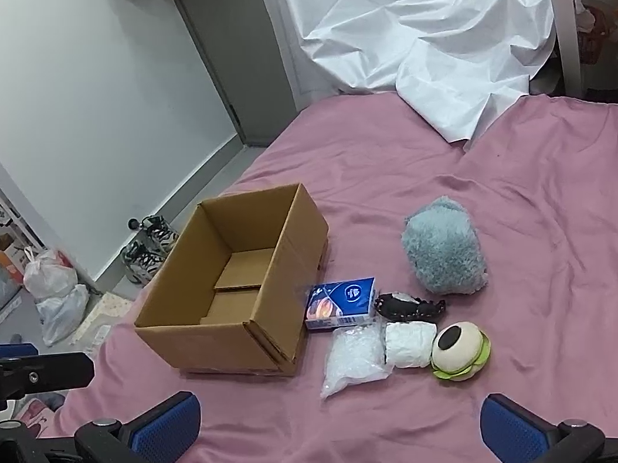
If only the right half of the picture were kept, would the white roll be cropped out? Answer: No
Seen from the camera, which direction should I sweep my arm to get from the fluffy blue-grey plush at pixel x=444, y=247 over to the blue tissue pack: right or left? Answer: Left
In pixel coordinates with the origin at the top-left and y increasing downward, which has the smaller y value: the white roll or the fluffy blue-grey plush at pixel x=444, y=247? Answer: The fluffy blue-grey plush
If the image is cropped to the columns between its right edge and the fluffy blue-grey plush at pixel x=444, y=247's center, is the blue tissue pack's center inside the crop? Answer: No
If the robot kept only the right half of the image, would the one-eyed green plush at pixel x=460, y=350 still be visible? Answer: Yes
